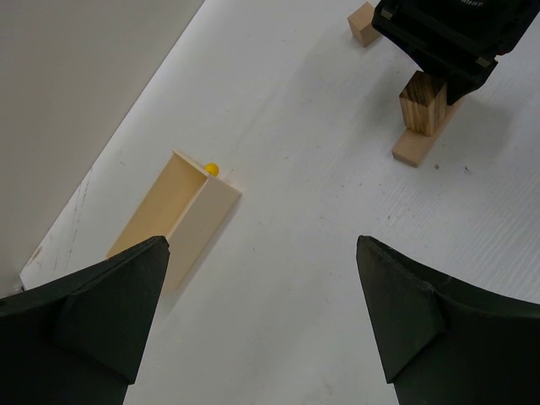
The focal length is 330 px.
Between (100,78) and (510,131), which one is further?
(100,78)

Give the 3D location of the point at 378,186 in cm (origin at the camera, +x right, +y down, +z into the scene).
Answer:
(11.7, -2.3, 36.2)

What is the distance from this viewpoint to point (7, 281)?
61.1cm

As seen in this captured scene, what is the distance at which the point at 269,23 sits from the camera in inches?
19.58

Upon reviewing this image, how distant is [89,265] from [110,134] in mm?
231

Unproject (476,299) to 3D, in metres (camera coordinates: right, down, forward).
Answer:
(0.047, 0.021, 0.075)

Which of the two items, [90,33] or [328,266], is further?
[90,33]

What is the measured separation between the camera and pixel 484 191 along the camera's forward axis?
0.316 m

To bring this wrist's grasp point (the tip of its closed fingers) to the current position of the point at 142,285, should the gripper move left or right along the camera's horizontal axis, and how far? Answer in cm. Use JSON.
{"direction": "left", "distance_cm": 4.2}

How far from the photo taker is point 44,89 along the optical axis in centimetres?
47.8

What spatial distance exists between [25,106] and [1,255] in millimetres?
276

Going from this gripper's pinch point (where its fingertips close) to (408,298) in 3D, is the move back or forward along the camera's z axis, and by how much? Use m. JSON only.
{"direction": "back", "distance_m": 0.058}

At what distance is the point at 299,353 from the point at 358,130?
0.854 feet

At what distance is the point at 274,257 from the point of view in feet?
1.297

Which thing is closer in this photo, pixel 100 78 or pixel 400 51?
pixel 400 51

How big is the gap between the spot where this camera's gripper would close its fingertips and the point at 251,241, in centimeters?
26.8

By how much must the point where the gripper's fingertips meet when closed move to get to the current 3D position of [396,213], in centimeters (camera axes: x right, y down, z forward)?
(13.7, -1.0, 19.7)

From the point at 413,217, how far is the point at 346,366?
6.54 inches

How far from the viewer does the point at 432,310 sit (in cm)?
7.8

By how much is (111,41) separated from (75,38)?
5.1 cm

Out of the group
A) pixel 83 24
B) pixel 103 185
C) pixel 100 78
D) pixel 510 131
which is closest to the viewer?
pixel 510 131

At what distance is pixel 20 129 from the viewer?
0.485 m

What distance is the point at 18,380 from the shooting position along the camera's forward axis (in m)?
0.065

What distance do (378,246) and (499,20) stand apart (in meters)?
0.216

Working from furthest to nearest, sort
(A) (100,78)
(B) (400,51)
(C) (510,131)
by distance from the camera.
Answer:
(A) (100,78) > (B) (400,51) > (C) (510,131)

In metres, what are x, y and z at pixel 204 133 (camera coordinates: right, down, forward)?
(-0.102, -0.111, 0.496)

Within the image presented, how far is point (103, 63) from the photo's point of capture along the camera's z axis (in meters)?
0.514
